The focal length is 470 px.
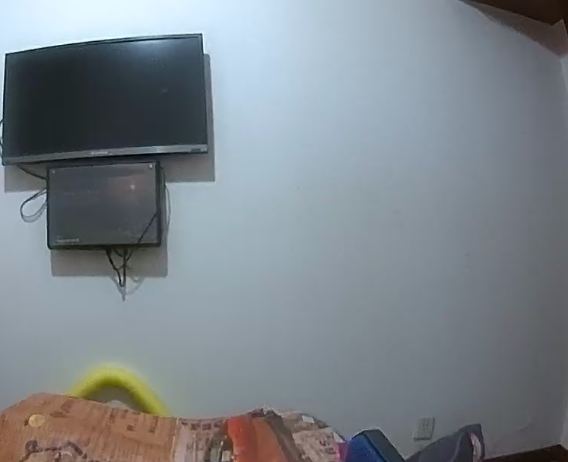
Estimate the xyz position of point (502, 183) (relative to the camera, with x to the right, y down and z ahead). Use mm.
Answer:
(938, -223, 1829)

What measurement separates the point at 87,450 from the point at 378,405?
48.86 inches

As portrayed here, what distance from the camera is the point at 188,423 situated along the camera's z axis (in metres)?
0.994

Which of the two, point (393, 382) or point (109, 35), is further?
point (393, 382)

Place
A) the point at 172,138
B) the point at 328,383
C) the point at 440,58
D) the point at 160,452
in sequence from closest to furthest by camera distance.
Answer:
the point at 160,452 → the point at 172,138 → the point at 328,383 → the point at 440,58

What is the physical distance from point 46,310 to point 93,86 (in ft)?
2.710

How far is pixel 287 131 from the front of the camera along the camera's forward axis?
167.5cm

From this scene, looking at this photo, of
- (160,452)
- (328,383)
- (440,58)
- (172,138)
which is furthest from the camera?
(440,58)

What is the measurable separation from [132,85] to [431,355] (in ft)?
4.849

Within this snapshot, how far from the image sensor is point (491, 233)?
5.940 ft

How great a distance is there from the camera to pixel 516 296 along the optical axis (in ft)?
6.000

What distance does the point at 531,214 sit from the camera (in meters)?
1.853

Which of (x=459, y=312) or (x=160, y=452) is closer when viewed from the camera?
(x=160, y=452)

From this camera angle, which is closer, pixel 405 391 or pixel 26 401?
pixel 26 401

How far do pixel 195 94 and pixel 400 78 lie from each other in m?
0.806

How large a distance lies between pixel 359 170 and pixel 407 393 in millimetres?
852

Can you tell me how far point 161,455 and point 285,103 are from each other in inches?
50.02

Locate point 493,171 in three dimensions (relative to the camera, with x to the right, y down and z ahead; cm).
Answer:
(89.2, -26.8, 182.3)

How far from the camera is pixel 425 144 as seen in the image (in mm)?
1768

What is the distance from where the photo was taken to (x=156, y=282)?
157.3 cm

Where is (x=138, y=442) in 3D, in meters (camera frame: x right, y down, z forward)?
(-0.282, 0.427, 0.847)

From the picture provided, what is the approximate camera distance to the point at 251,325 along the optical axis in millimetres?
1625

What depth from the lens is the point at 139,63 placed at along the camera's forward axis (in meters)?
1.525
